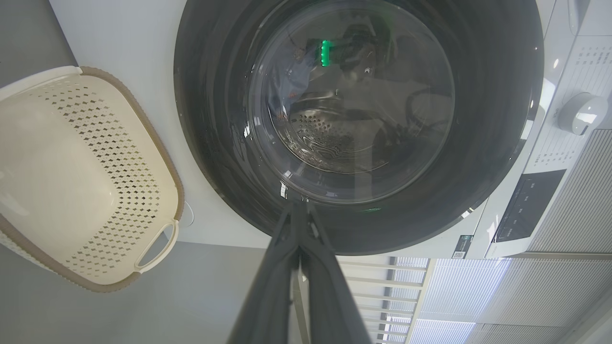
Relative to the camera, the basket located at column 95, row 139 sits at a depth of 38.6 cm.
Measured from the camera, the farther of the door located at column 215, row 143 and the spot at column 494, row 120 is the door located at column 215, row 143.
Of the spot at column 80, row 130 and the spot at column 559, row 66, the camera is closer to the spot at column 559, row 66.
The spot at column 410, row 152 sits 34.5 cm from the camera.
